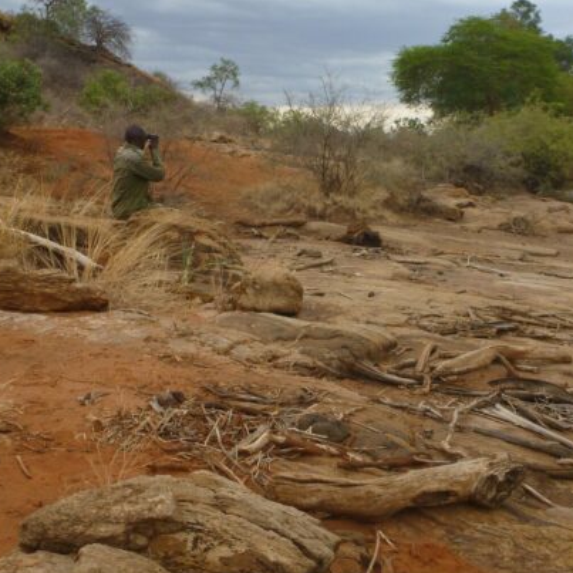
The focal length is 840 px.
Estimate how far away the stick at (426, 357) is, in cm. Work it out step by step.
Edge pixels: (431, 342), (419, 375)
Actual size ≈ 22.7 cm
Apparent size = √((431 − 419)² + (375 − 342)²) = 35 px
Distance from the camera = focal length × actual size ÷ apparent size = 840 × 22.7 ÷ 35 = 544.8 cm
